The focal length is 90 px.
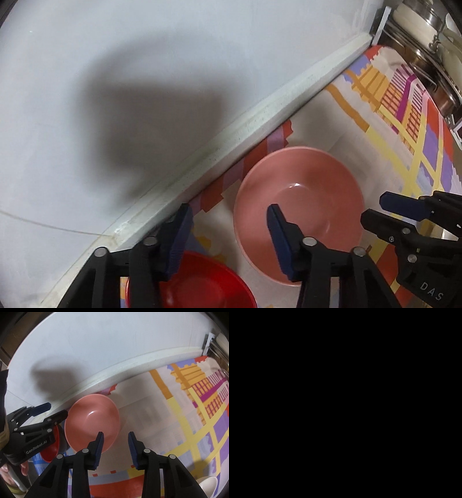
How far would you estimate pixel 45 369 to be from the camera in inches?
4.92

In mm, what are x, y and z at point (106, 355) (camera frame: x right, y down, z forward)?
(-21, -120, 165)

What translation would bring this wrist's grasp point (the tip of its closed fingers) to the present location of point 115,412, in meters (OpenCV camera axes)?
(-0.001, -0.032, 0.036)

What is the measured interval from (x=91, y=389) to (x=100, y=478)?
0.748 feet

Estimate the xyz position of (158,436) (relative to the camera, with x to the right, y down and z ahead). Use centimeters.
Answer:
(9.3, 5.7, 17.0)

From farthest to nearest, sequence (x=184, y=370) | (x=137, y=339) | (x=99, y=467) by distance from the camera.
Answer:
(x=184, y=370), (x=99, y=467), (x=137, y=339)

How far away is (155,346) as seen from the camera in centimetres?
17.0

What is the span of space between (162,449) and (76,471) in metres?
0.173

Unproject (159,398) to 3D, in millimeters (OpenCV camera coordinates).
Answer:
(106, -29, 197)

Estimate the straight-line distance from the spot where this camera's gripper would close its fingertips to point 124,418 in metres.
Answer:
0.078

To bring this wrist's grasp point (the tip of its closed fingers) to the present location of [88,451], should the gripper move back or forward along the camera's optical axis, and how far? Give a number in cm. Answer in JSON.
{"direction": "back", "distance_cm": 5.3}

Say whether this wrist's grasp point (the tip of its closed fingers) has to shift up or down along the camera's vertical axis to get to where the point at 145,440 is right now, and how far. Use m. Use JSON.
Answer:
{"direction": "down", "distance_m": 0.028}

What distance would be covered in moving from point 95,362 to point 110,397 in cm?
9.6

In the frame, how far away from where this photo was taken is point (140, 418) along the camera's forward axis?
194 mm

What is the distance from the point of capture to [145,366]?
0.208 m

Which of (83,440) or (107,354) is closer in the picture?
(107,354)

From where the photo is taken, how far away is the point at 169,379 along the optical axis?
0.204 m

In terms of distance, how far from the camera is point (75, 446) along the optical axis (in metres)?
0.157

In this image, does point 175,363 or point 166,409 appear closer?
point 166,409

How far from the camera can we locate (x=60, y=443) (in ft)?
0.518

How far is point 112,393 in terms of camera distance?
223 mm

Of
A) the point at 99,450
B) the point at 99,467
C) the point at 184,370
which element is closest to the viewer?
the point at 99,450

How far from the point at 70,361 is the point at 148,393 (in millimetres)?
194

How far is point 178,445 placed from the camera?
5.86 inches

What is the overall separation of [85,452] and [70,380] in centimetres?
17.8

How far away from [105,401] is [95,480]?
0.642 feet

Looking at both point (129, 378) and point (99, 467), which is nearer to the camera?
point (99, 467)
